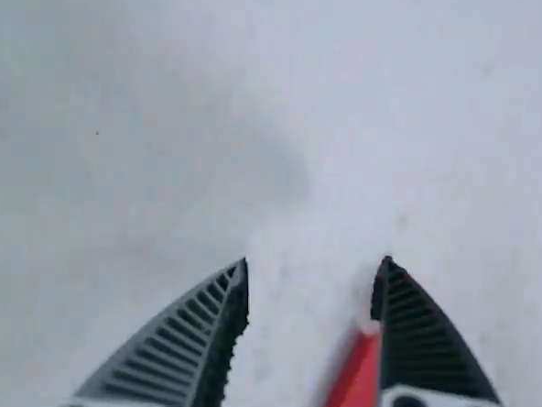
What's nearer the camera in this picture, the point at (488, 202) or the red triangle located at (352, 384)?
the red triangle located at (352, 384)
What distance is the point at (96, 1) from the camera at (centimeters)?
14.1 cm
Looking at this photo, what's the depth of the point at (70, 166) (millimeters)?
137 mm
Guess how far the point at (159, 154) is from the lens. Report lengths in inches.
5.7 in
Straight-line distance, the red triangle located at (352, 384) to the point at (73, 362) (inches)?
3.8 in
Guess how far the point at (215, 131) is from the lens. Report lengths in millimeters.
150 mm
